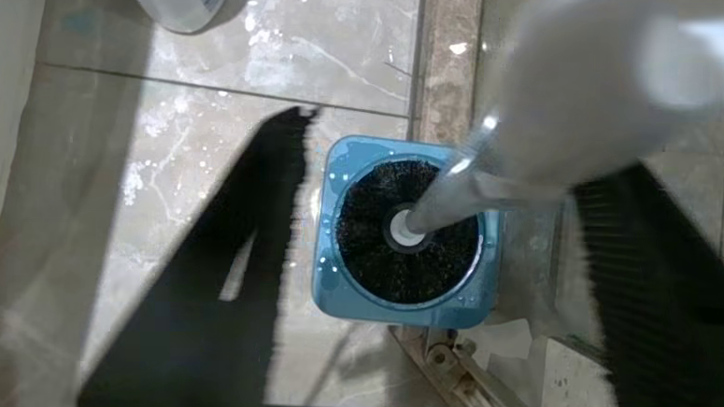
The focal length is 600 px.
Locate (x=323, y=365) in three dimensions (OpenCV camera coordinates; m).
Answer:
(-0.032, 0.133, 0.513)

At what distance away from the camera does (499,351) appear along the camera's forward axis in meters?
0.350

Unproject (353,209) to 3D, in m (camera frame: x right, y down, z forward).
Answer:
(-0.005, 0.003, 0.327)

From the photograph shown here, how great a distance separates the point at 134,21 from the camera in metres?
0.485

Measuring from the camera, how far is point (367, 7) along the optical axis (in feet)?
1.652

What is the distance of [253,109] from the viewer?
495 millimetres

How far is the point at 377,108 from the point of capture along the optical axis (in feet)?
1.655

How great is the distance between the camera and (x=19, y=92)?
0.466m

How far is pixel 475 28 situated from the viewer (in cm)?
46.7

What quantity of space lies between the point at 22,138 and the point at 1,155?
2.3 centimetres

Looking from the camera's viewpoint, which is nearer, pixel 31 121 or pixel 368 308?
pixel 368 308

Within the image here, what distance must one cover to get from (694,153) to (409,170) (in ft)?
1.027

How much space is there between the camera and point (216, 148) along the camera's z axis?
49.3 cm

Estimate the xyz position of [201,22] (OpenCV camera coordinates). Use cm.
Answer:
(-12.7, -14.3, 47.2)

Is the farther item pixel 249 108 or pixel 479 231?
pixel 249 108

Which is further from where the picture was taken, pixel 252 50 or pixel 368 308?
pixel 252 50

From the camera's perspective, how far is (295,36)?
0.499m

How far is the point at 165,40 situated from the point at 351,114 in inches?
6.38

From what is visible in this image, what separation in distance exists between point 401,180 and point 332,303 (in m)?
0.076

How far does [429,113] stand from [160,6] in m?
0.208

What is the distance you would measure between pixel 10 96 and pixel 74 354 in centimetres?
20.3
